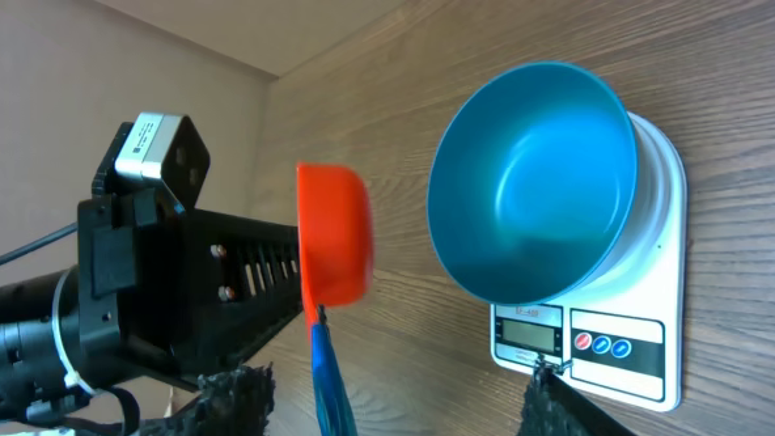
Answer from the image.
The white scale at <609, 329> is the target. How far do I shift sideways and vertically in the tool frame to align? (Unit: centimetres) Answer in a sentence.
In the tool frame, pointing the fingers straight at the white scale at <609, 329> calls for a shift of 15.1 centimetres right and 12.1 centimetres down.
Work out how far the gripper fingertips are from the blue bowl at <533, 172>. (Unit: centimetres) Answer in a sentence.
The distance separating the blue bowl at <533, 172> from the fingertips is 29.2 centimetres.
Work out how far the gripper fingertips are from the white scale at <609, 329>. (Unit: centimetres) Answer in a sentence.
The distance separating the white scale at <609, 329> from the fingertips is 26.5 centimetres.
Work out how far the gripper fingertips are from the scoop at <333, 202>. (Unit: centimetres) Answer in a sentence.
The distance separating the scoop at <333, 202> from the fingertips is 9.0 centimetres.
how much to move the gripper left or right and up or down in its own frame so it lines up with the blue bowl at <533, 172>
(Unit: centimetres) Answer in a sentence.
The in-plane displacement from the gripper axis to the blue bowl at <533, 172> amounts to 10.8 centimetres right and 2.8 centimetres down.
